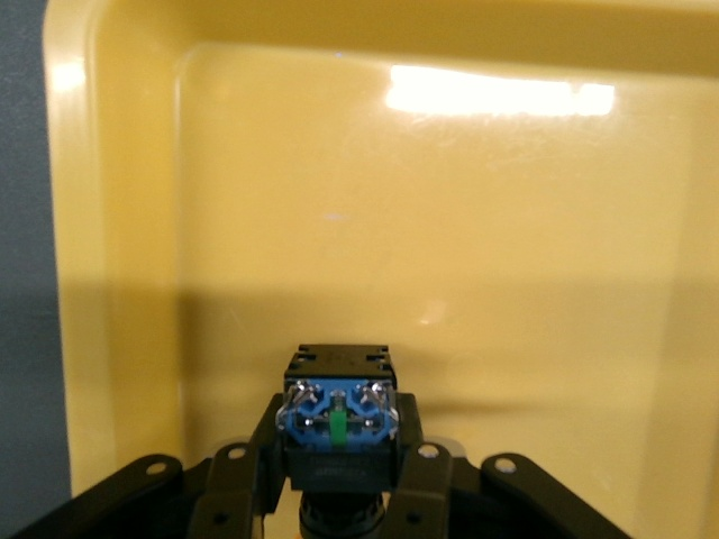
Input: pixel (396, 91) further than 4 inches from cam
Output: Yep
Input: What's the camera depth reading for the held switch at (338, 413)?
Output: The range from the camera to the held switch at (338, 413) is 5.0 inches.
